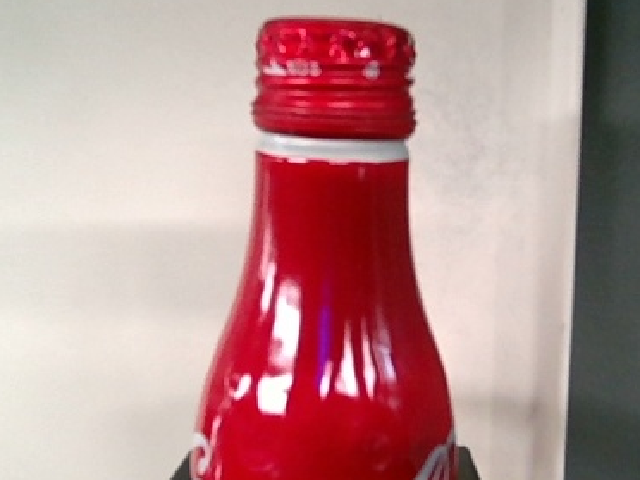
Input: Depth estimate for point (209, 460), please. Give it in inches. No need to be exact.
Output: 4 inches.
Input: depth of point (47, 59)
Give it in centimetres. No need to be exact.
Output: 27 centimetres.
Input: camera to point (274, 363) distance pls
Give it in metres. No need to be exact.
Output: 0.10 metres.
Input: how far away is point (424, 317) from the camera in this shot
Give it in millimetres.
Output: 112 millimetres.
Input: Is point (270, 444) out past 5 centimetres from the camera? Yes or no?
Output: Yes.
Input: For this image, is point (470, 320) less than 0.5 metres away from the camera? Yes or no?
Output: Yes.
